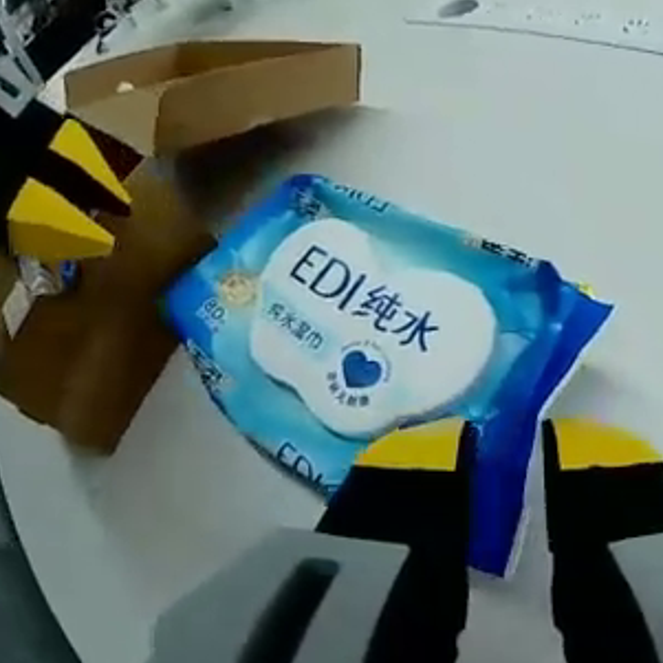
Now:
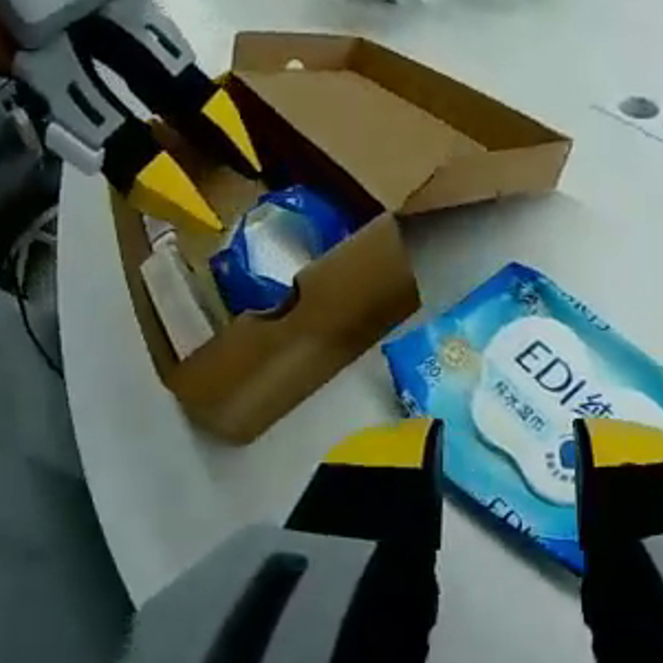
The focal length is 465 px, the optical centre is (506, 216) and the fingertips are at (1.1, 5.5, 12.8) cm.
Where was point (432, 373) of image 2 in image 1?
[215, 315]
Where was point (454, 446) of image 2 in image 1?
[241, 391]
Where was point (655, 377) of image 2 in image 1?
[454, 247]
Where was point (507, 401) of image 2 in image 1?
[283, 323]
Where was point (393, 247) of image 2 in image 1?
[163, 196]
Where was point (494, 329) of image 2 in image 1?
[271, 249]
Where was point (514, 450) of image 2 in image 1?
[293, 379]
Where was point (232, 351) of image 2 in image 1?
[39, 342]
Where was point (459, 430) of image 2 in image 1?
[245, 372]
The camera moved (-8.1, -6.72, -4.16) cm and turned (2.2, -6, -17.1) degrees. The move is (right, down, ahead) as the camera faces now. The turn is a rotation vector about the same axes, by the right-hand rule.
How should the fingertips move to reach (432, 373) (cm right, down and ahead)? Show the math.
In image 1: (215, 315)
Lens distortion: too large to triangulate
Estimated depth ~ 22.8 cm
Right of the camera ~ -3.8 cm
Down from the camera ~ 8.1 cm
From the fingertips = (right, down, depth) - fingertips = (-3.8, 8.1, 22.8) - (1.1, 5.5, 12.8) = (-4.9, 2.6, 10.0) cm
Between the fingers? no
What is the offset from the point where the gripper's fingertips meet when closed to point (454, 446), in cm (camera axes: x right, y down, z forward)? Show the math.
In image 1: (241, 391)
Lens distortion: too large to triangulate
Estimated depth ~ 20.5 cm
Right of the camera ~ -2.5 cm
Down from the camera ~ 11.1 cm
From the fingertips = (right, down, depth) - fingertips = (-2.5, 11.1, 20.5) - (1.1, 5.5, 12.8) = (-3.6, 5.6, 7.7) cm
Between the fingers? no
